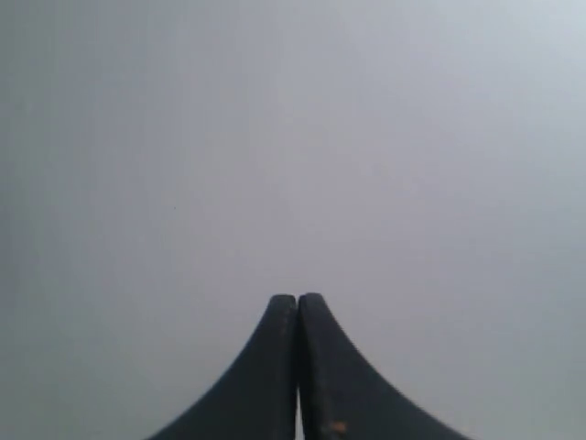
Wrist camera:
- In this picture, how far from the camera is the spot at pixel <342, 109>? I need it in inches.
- 13.8 in
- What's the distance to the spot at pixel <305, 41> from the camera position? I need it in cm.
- 35.2 cm
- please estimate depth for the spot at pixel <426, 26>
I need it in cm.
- 35.0 cm
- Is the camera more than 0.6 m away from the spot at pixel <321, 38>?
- nope
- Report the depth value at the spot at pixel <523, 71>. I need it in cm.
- 34.5 cm
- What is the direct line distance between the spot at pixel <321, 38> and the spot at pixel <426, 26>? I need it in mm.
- 80 mm
